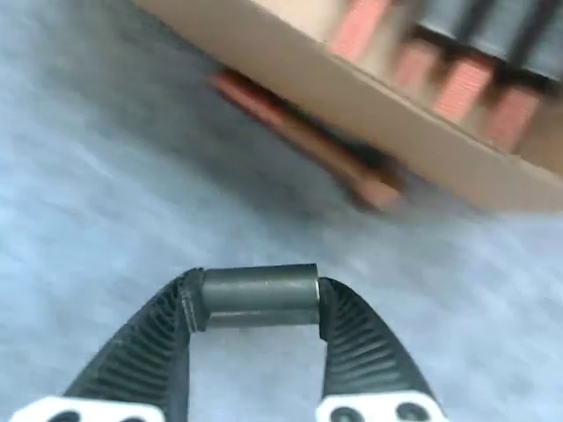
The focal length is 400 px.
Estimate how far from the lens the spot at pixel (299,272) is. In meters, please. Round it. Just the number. 0.12
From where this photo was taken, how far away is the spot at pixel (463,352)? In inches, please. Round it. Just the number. 5
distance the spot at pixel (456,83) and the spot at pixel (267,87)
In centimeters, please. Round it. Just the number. 6
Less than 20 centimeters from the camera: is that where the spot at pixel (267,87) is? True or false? True.
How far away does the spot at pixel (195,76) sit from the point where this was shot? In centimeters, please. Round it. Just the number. 14
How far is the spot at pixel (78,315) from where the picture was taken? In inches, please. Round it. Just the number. 5
